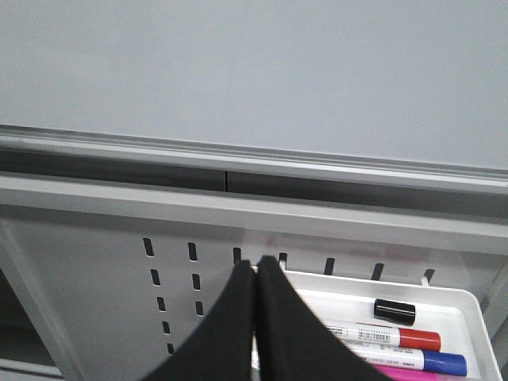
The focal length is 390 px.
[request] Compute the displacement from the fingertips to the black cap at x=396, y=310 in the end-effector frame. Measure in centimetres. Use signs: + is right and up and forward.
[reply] 12.2, -15.2, 17.7
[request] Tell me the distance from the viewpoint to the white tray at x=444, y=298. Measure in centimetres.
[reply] 34.6
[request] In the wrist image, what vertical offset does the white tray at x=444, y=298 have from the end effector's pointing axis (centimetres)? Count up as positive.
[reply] -14.6
